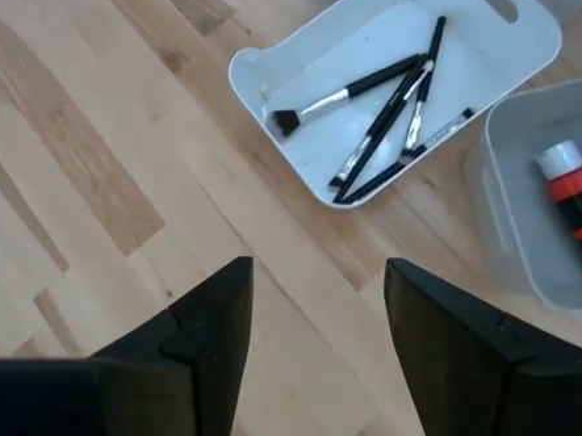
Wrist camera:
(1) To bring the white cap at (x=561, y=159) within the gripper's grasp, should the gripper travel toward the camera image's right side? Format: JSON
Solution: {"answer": "yes"}
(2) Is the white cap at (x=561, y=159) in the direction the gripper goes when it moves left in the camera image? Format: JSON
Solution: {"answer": "no"}
